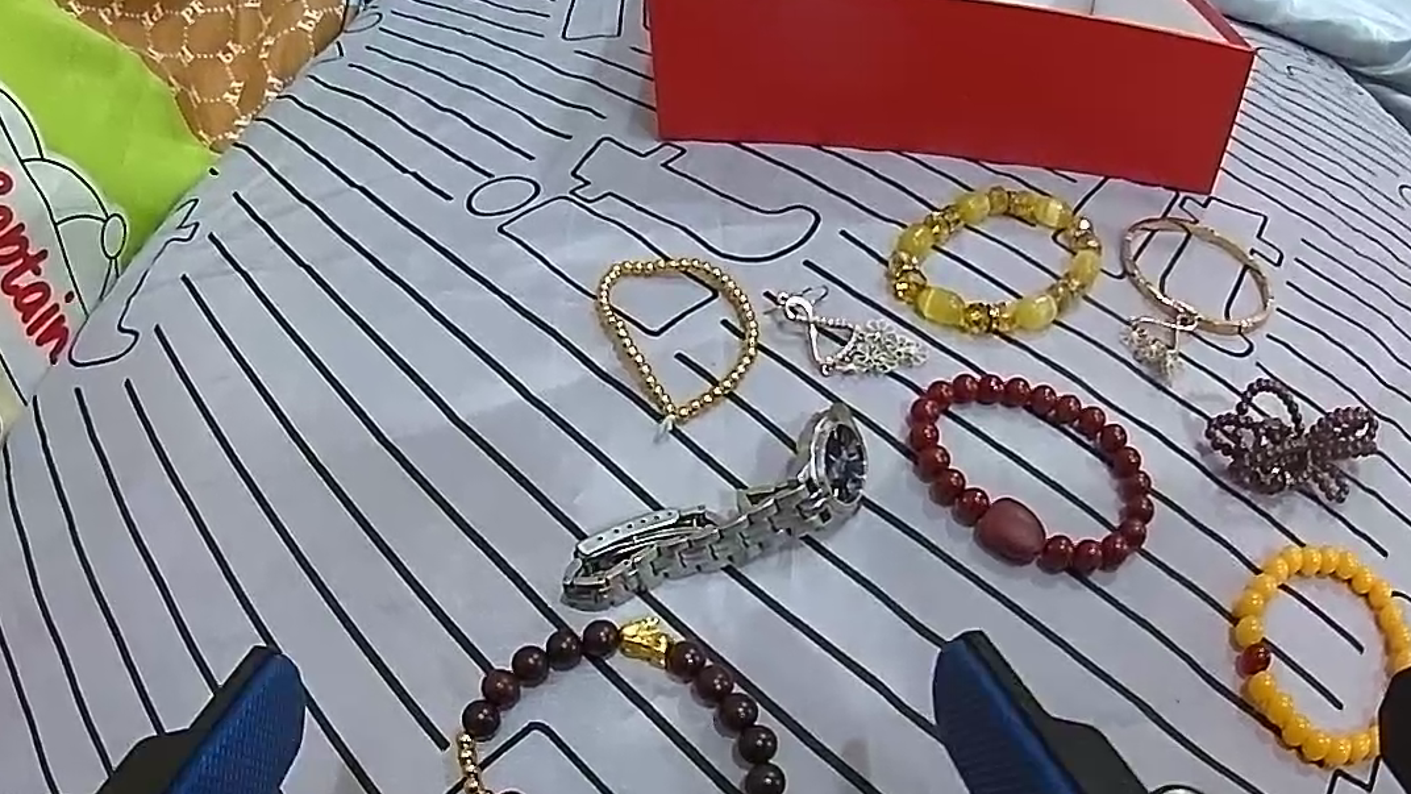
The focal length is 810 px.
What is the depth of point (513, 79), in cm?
34.3
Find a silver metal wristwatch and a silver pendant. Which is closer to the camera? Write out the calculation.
Silver metal wristwatch: pixel (658, 547), depth ~ 17.7 cm
Silver pendant: pixel (870, 345), depth ~ 21.7 cm
Compare the depths: 17.7 < 21.7
Closer to the camera: silver metal wristwatch
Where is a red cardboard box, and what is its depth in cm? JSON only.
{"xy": [811, 12], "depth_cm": 24.0}
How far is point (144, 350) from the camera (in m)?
0.250
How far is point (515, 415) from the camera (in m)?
0.215
